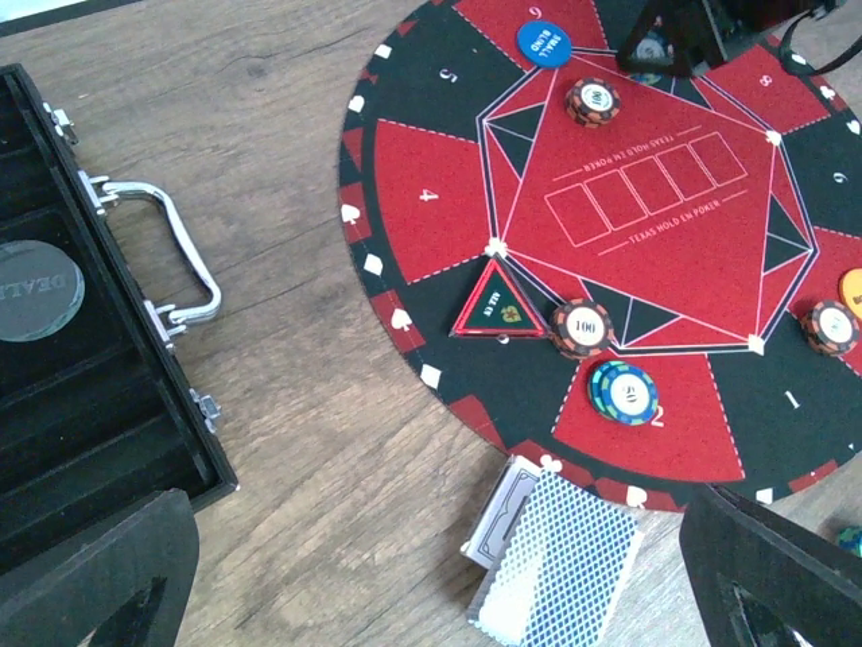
Q1. If the robot was trying to centre the chip located at (582, 329), did its aim overshoot to the left?
A1. Yes.

Q2. If this photo were printed as a transparency, would the chip located at (582, 329) appear on the right or left when viewed face-up?
A2. Right.

Q3. Would panning the wrist camera slightly left bring the black case located at (105, 427) nearer the image centre?
A3. Yes.

